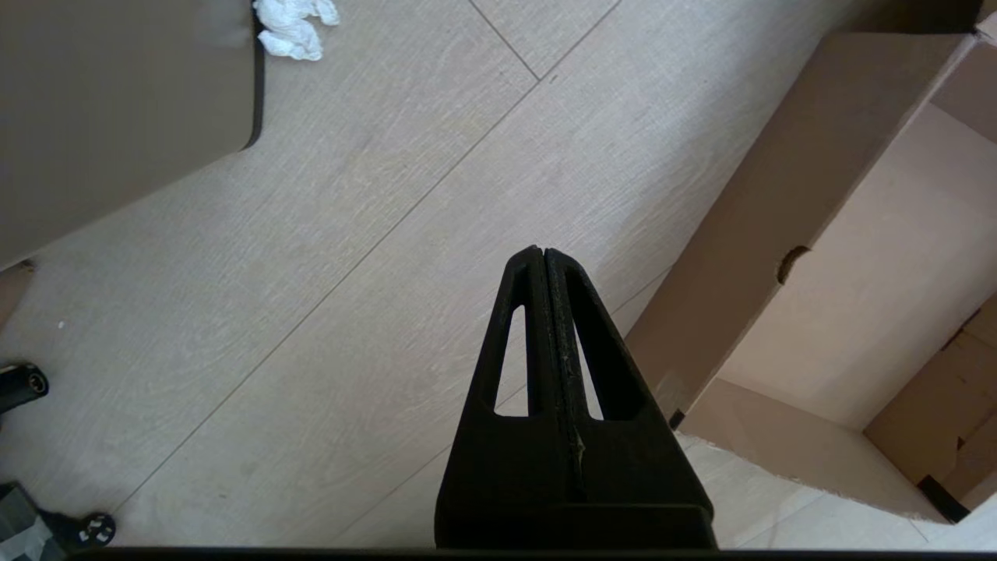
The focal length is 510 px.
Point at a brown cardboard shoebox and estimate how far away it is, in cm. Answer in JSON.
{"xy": [812, 340], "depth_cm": 52.2}
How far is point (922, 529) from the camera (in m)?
0.661
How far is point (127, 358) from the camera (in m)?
0.480
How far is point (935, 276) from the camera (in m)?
0.497
